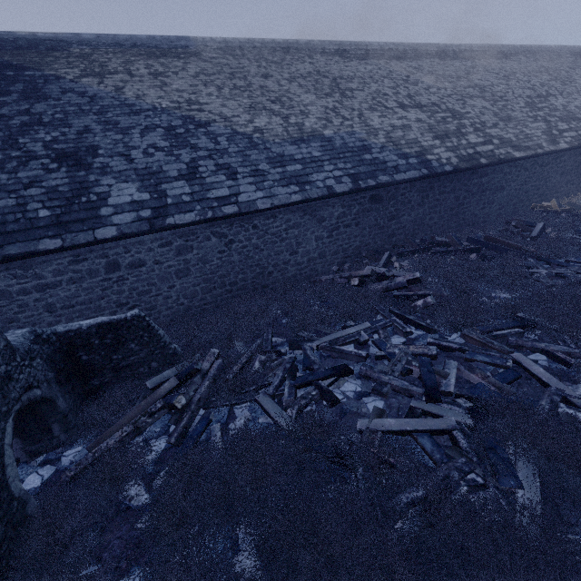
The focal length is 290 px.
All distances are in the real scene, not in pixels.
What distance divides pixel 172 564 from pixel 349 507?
1902mm

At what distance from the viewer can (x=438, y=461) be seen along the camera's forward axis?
3.67 m

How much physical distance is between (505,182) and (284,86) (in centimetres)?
1029

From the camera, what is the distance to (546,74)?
58.3 feet

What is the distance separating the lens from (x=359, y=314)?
7176 mm

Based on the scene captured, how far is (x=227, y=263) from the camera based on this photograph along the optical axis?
855cm

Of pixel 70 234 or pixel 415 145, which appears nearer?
pixel 70 234

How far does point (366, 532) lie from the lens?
295 cm

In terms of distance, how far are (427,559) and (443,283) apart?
6.63 m

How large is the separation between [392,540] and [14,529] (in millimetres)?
4112

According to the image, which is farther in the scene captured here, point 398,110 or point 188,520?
point 398,110

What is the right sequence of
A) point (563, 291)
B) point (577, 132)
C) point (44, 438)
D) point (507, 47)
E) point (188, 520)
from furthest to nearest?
point (507, 47)
point (577, 132)
point (563, 291)
point (44, 438)
point (188, 520)

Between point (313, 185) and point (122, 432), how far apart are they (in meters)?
7.91

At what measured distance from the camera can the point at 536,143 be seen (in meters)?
13.2

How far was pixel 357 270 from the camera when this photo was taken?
8.91 metres

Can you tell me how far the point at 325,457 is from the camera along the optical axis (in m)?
3.77

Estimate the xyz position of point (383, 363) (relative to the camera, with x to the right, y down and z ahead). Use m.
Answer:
(1.82, 1.43, 5.67)

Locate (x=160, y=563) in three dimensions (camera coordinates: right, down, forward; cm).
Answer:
(-133, 278, 296)

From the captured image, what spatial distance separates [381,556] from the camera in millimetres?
2859

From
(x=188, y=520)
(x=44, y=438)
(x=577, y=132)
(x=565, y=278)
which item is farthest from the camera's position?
(x=577, y=132)

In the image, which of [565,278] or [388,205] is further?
[388,205]

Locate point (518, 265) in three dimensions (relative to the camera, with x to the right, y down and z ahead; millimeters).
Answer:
(6656, -728, 8469)

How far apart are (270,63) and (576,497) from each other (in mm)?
15362
